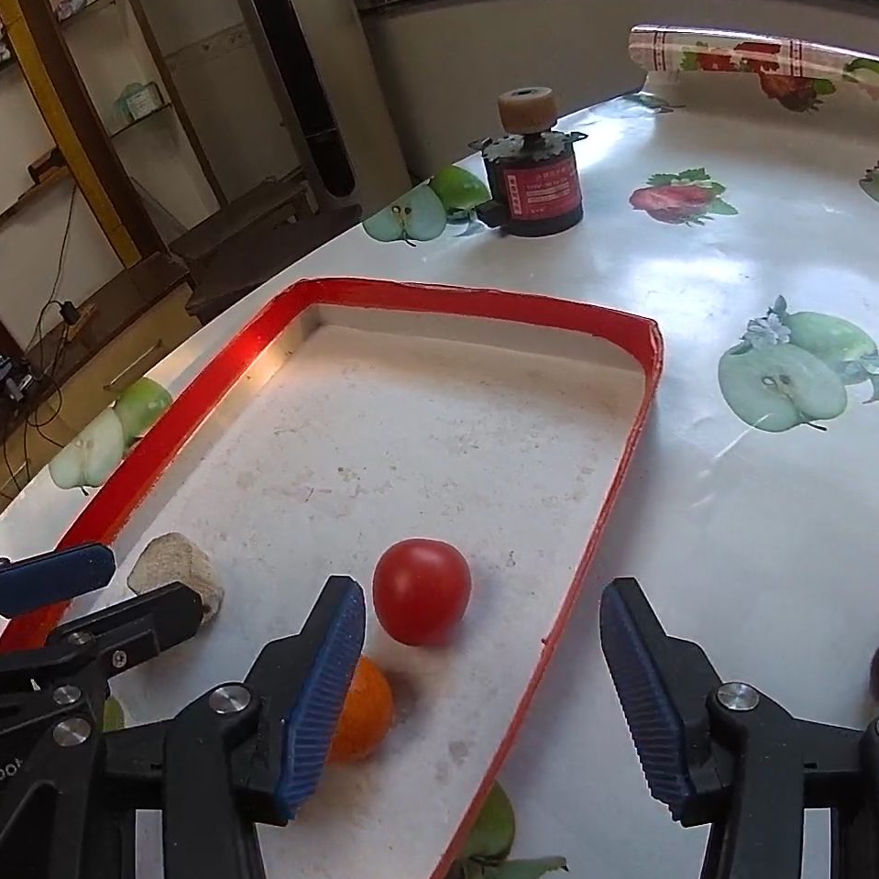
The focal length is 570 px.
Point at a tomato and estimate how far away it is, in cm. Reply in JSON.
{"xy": [420, 580], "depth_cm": 16.5}
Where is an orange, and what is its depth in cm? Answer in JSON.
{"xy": [364, 720], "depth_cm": 14.1}
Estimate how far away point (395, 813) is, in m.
0.14
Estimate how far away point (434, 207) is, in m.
0.36
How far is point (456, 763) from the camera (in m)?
0.15
